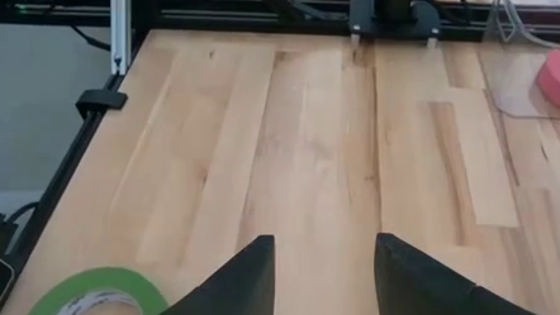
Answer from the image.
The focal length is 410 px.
| range to the spot at pixel (368,173) (cm) | 44.0 |
| measured depth of the spot at pixel (190,72) (cm) | 56.7 |
| the spot at pixel (544,67) distance from viewpoint (cm) | 51.4 |
| nearer item, the spot at pixel (547,33) vs the spot at pixel (184,238) | spot at pixel (184,238) |
| lens-to-spot at pixel (402,265) distance (cm) | 8.3 |
| sensor-to-spot at pixel (128,154) distance (cm) | 47.2 |
